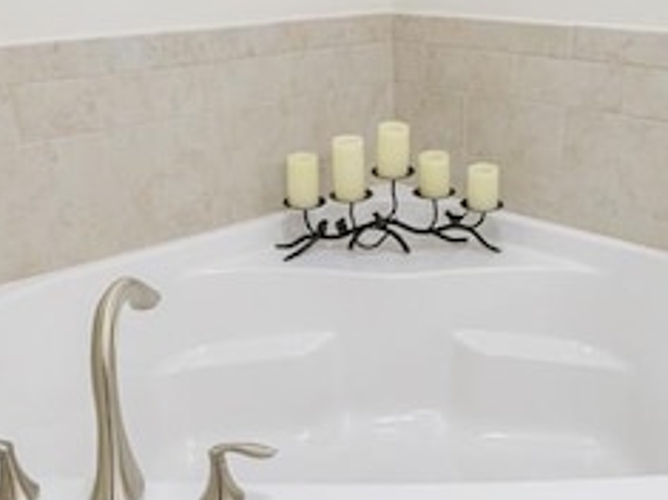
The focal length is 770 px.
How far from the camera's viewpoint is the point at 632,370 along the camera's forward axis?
152cm

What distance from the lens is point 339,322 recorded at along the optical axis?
1.67m

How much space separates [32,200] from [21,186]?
33mm

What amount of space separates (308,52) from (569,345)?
85cm

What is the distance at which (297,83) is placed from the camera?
1740 millimetres

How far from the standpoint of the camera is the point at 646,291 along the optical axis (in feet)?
4.97

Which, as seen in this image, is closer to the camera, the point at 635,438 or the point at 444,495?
the point at 444,495

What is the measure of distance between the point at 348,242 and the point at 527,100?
499mm

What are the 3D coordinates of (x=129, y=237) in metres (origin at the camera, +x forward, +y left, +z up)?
(1.60, 0.40, 0.02)

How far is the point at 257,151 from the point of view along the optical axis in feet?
5.67

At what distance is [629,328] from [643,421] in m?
0.19

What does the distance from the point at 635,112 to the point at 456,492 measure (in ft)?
3.08

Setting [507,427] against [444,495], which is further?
[507,427]

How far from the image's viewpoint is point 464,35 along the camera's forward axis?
173 cm

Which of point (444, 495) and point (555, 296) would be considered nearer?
point (444, 495)

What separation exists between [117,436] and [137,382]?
2.09ft

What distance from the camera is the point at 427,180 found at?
1.74 meters

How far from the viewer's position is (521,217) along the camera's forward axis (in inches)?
68.0

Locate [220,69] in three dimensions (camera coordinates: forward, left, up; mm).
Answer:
(1622, 223, 365)

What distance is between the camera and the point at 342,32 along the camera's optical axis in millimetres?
1781

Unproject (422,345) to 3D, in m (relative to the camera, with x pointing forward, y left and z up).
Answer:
(1.66, -0.20, -0.21)
